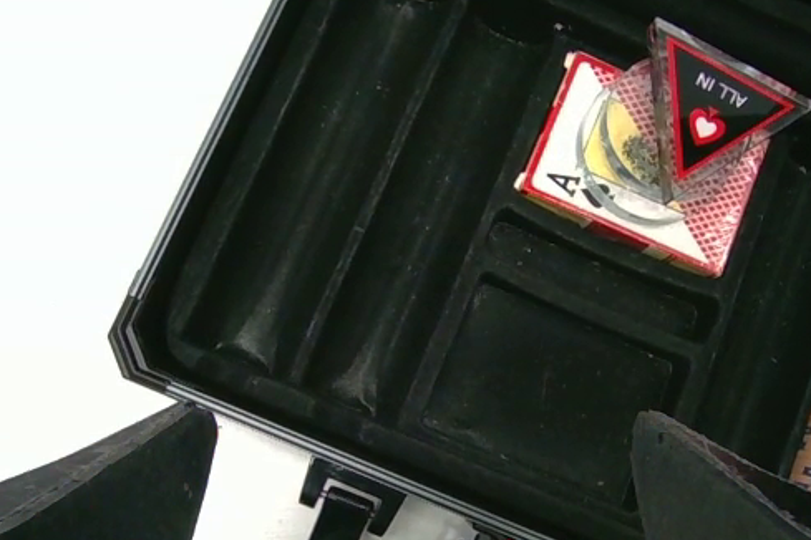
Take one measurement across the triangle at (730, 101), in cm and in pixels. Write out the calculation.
Real size ≈ 4.5 cm
Edge pixels: (672, 107), (784, 96)
Size in pixels = √((784 - 672)² + (107 - 96)²) = 113 px
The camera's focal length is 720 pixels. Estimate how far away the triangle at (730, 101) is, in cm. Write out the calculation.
Distance from the camera = focal length · real size / size in pixels = 720 · 4.5 / 113 = 28.7 cm
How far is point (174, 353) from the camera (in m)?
0.259
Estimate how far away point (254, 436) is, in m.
0.298
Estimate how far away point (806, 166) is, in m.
0.316
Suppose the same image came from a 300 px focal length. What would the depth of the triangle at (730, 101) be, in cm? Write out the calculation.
Distance from the camera = focal length · real size / size in pixels = 300 · 4.5 / 113 = 11.9 cm
